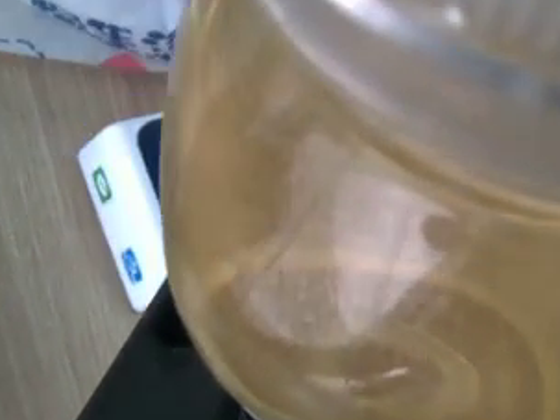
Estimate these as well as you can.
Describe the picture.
A clear, rounded container of pale amber liquid fills much of the close-up view, with a white device bearing green and blue logos partly hidden behind it on a wood-grain surface and a patterned white item at the top left.
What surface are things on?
They are on a light brown surface with a wood grain.
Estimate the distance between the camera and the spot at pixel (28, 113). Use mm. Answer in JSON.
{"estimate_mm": 347}
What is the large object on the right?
It is a clear, rounded container holding pale amber liquid.
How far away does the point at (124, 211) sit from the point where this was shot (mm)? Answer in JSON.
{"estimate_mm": 316}
